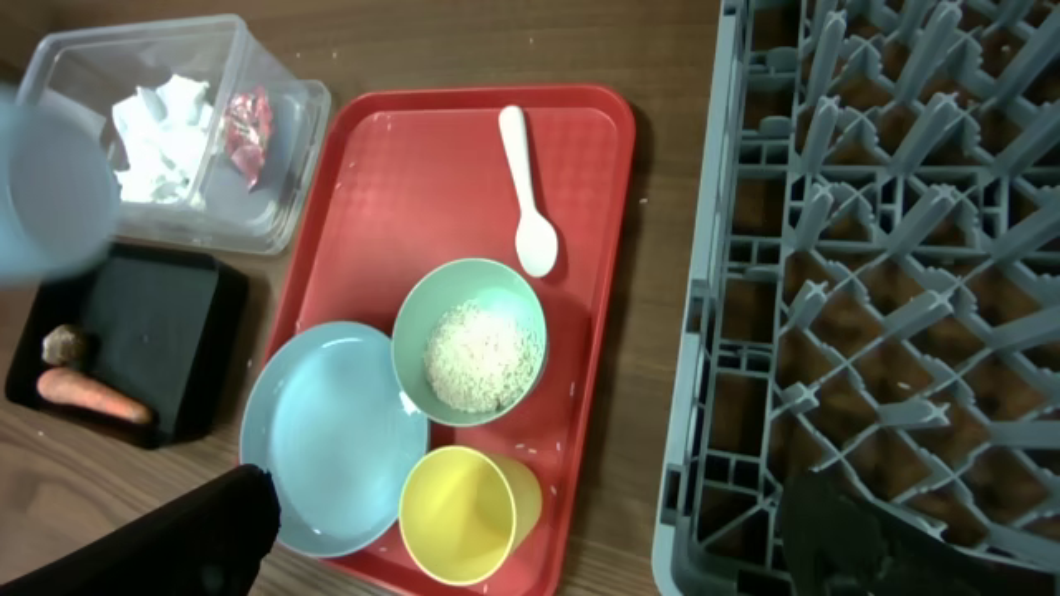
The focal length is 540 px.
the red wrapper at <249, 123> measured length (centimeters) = 8
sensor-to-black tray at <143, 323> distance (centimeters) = 56
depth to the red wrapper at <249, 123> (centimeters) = 48
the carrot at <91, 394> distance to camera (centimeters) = 52
